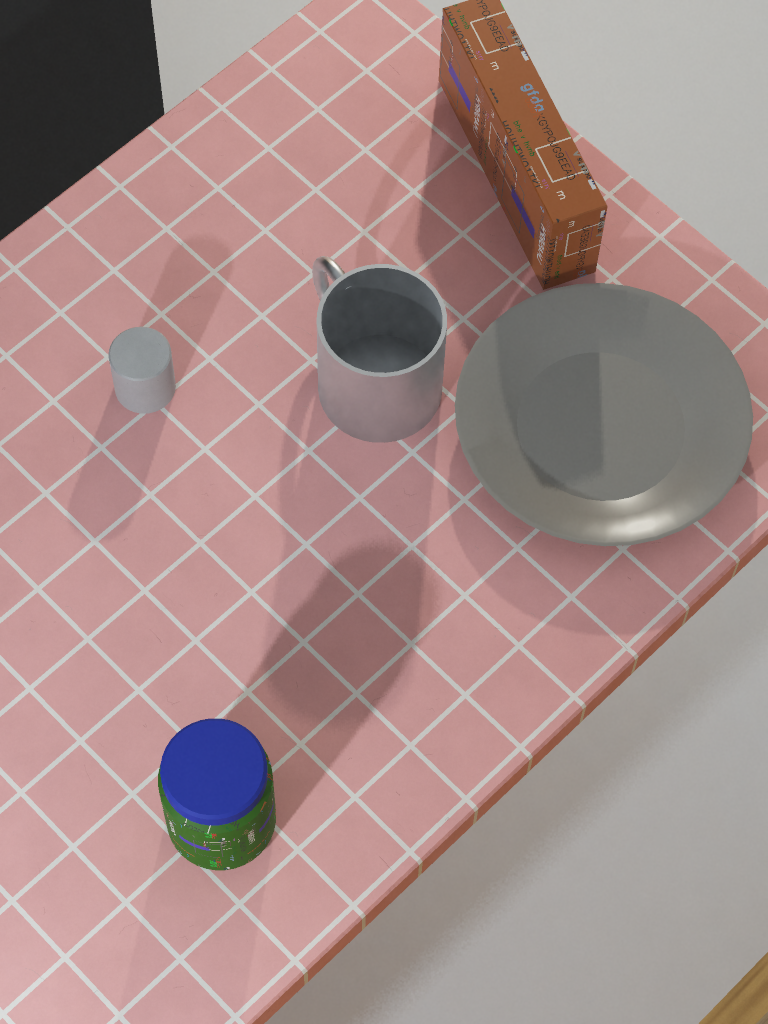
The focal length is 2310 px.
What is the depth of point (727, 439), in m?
1.539
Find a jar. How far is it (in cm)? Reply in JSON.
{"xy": [217, 794], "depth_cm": 134.1}
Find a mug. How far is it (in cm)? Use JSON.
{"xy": [378, 339], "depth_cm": 158.4}
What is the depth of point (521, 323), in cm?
157.3
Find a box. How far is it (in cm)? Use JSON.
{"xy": [521, 141], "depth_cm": 155.9}
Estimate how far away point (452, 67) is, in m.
1.636
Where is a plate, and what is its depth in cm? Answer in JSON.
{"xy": [604, 414], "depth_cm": 156.1}
